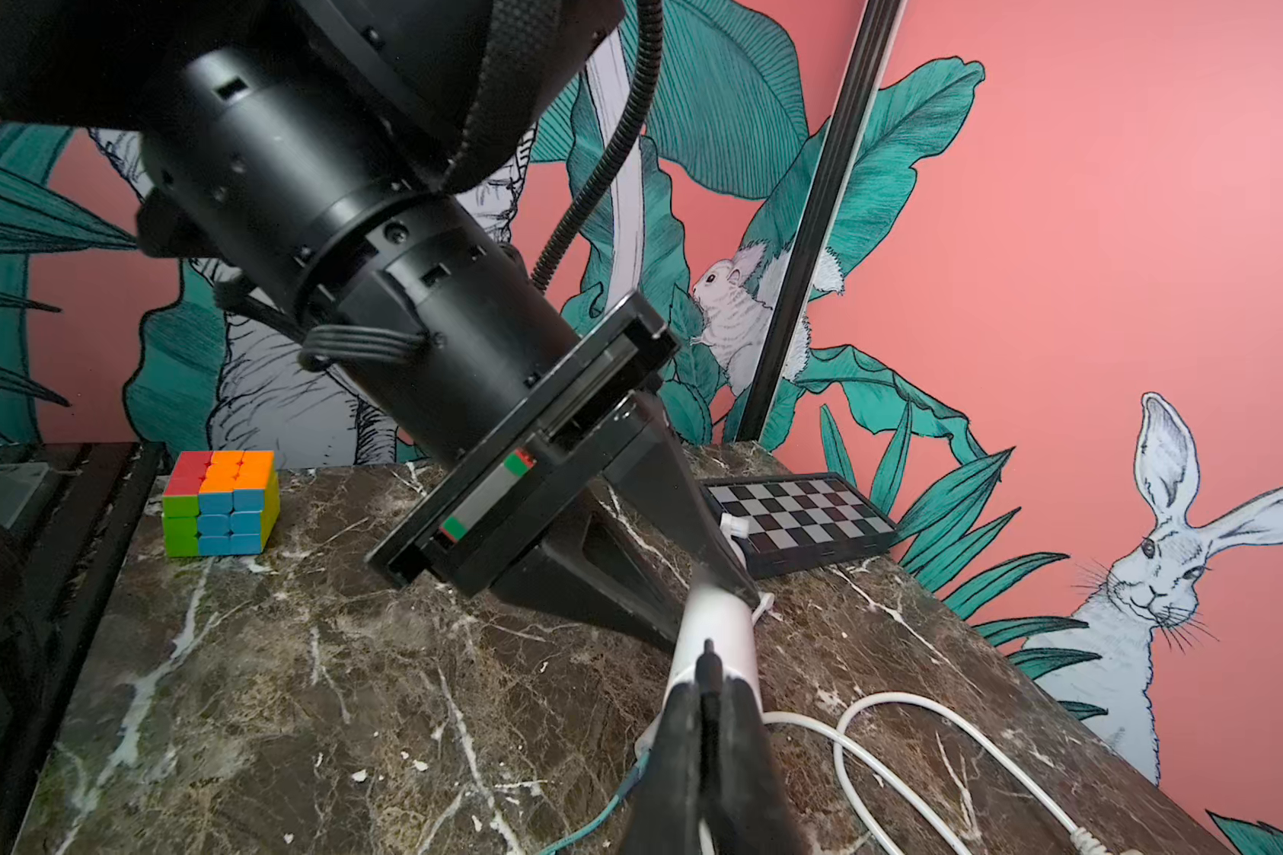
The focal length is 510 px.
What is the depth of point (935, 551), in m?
0.650
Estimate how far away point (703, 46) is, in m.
0.574
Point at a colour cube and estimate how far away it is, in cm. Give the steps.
Position in the image: (219, 501)
Endpoints: (219, 451), (222, 554)
Apparent size = √((222 − 219)² + (554 − 451)²) = 103 px
True size ≈ 7.4 cm
Depth = focal length × true size / apparent size = 510 × 7.4 / 103 = 36.6 cm
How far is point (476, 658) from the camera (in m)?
0.376
